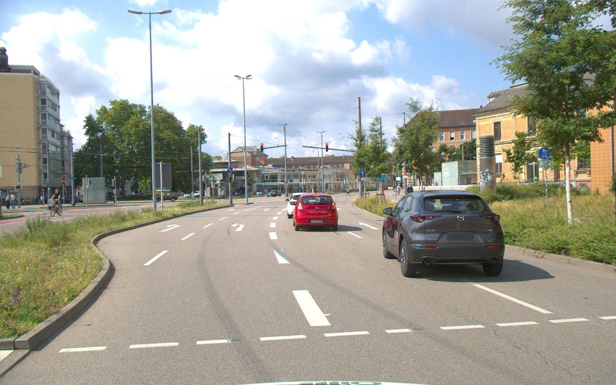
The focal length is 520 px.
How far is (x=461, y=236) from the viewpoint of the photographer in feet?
28.7

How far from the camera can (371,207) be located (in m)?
36.1

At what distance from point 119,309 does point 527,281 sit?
6.51 metres

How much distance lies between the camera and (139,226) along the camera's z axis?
77.1 feet

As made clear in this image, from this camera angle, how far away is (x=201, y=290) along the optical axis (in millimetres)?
8219

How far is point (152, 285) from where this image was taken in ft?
28.7

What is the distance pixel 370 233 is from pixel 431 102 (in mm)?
7923

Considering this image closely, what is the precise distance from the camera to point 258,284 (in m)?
8.72

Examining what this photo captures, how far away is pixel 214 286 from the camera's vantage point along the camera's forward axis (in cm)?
864

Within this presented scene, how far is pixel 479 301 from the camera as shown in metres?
7.37

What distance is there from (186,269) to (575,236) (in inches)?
320

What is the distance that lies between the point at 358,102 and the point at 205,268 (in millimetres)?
46570

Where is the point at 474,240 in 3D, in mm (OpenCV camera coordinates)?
(2682, 802, 8607)

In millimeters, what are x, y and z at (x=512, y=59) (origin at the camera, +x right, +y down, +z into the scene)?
(4871, -3021, 12621)

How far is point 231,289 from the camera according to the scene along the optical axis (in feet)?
27.2

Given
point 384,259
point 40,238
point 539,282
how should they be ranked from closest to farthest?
point 539,282
point 384,259
point 40,238

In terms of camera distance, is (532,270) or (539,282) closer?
(539,282)

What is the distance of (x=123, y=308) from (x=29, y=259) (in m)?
5.55

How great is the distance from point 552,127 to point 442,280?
4959 mm

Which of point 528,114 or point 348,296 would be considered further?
point 528,114

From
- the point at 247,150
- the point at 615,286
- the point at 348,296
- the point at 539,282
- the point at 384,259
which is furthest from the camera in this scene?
the point at 247,150

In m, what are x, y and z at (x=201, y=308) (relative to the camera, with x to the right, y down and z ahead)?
(-1.51, 1.53, 6.98)

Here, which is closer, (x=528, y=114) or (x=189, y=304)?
(x=189, y=304)
